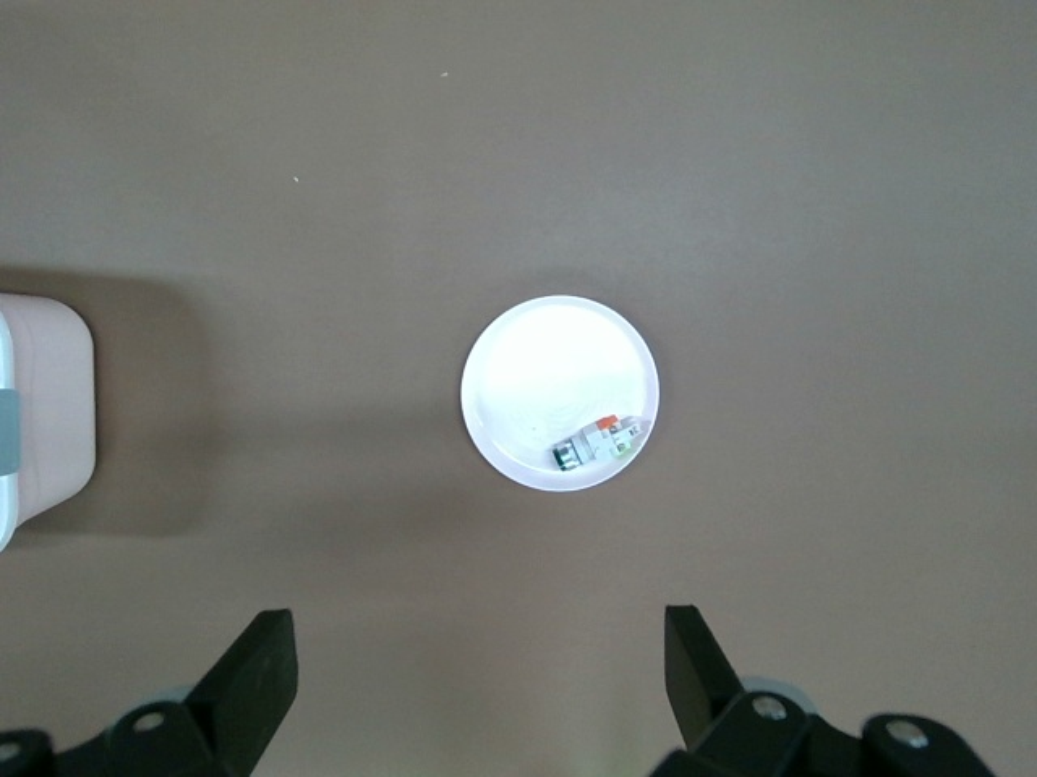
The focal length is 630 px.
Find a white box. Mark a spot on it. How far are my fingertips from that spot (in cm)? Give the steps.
Where the fingertips would meet: at (480, 619), depth ≈ 16.4 cm
White box: at (49, 444), depth ≈ 52.9 cm
Ahead = object depth − fingertip depth = 52.9 − 16.4 = 36.5 cm
Right of the fingertips ≈ -39.2 cm
Down from the fingertips ≈ -1.4 cm
Total distance = √(ahead² + right² + down²) = √(36.5² + (-39.2)² + (-1.4)²) = 53.6 cm
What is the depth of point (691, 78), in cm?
56.8
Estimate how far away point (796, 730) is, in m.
0.098
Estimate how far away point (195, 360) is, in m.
0.602
